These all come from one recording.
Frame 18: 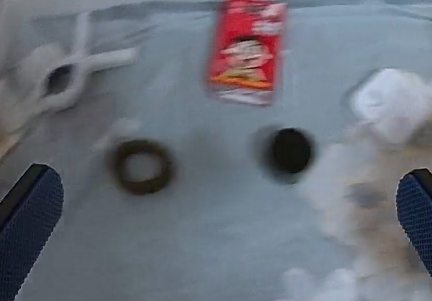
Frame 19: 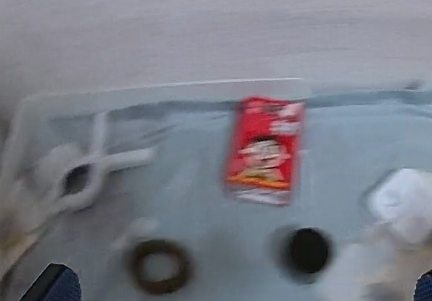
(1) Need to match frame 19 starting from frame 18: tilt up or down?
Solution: up
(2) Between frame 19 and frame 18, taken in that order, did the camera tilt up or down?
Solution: down
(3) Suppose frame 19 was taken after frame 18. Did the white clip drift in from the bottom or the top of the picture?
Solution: the top
